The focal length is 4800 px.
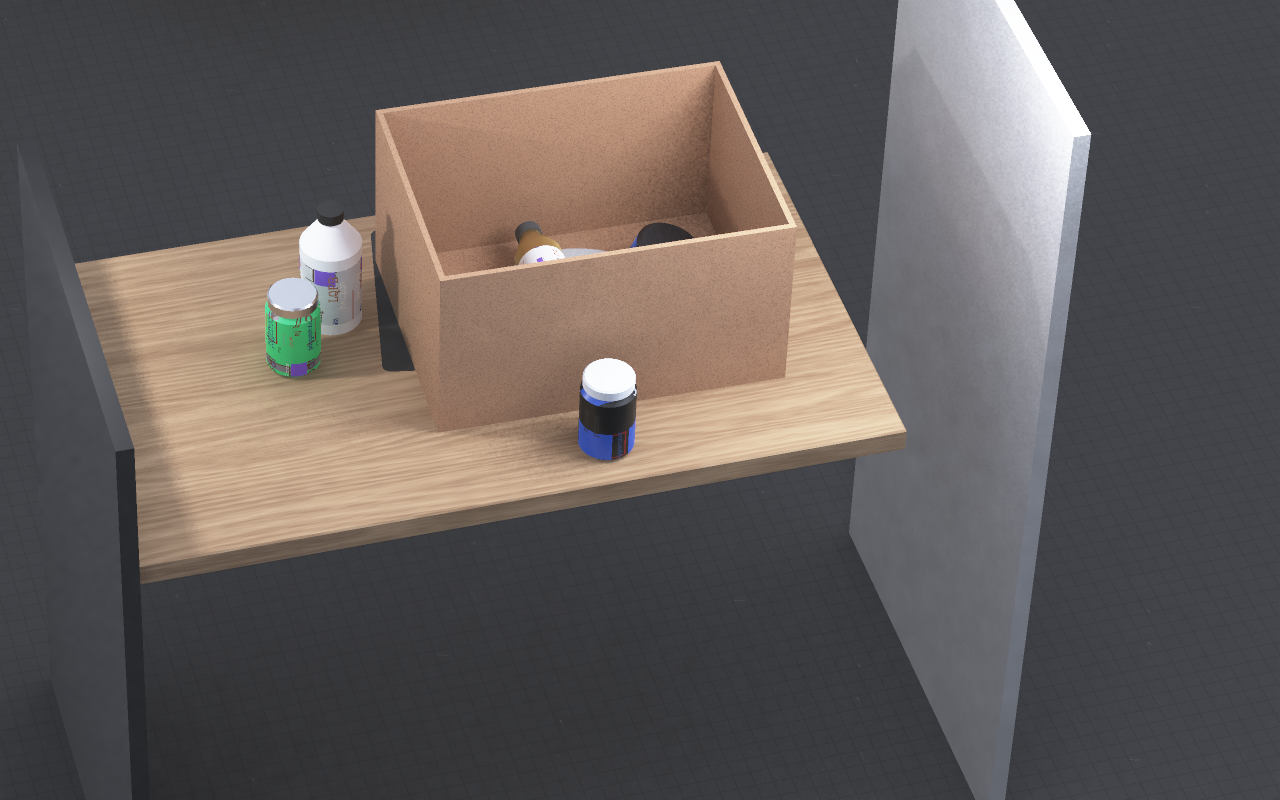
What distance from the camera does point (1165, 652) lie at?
6.03 meters

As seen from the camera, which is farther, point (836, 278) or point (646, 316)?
point (836, 278)

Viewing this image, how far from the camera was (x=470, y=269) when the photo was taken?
5491mm

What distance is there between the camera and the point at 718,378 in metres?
5.35

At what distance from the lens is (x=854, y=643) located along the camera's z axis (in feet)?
19.75

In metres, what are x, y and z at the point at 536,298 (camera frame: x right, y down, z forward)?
(-0.112, -0.110, 5.197)

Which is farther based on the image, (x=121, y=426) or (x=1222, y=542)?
(x=1222, y=542)

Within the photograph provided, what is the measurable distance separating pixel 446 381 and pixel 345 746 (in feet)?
2.53

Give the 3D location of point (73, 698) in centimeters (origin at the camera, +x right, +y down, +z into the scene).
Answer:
(-67.5, 35.6, 571.9)

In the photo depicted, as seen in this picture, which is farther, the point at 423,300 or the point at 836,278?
the point at 836,278

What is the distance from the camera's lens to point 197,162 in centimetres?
667.2

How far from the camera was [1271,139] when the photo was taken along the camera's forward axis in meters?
6.80

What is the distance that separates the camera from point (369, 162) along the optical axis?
668.7cm

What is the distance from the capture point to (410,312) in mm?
5339

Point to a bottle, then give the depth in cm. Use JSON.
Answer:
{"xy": [333, 267], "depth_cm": 533.6}

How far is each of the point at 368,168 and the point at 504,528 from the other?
0.75 m

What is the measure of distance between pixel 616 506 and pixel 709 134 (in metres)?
0.82

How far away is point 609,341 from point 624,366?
0.171ft
